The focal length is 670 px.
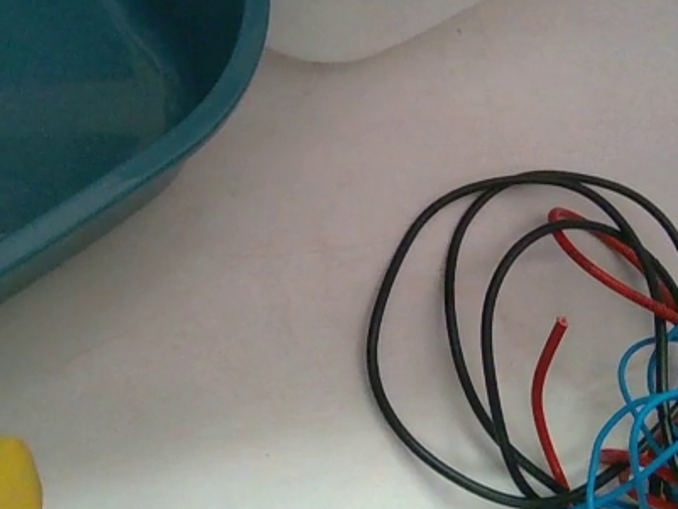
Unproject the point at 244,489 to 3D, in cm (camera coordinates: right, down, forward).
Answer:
(-2.5, 6.2, 17.8)

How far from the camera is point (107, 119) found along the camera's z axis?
0.19m

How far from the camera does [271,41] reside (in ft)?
0.63

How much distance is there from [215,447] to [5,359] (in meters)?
0.06

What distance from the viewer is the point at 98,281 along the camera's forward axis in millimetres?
180

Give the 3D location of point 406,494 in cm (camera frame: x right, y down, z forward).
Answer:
(1.9, 6.8, 19.0)

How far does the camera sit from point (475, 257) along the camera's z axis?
21.4 centimetres

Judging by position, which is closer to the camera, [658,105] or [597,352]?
[597,352]

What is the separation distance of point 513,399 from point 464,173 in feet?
0.24

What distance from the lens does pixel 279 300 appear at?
0.633 ft

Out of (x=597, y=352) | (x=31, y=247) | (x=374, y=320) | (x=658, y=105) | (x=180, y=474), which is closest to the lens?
(x=31, y=247)

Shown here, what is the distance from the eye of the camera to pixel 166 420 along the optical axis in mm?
177

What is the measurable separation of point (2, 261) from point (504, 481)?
5.95 inches

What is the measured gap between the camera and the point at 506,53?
0.780ft

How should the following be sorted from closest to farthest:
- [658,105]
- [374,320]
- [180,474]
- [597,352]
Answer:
1. [180,474]
2. [374,320]
3. [597,352]
4. [658,105]

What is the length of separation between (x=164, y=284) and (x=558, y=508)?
0.427 ft

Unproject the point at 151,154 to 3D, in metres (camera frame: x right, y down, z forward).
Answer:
(-0.036, -0.019, 0.127)

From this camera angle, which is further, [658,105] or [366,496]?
[658,105]

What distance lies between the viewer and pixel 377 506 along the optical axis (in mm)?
187

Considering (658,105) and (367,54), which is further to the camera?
(658,105)

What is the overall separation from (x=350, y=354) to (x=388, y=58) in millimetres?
100

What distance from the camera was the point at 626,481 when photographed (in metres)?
0.20

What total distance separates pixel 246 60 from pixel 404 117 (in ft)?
0.31
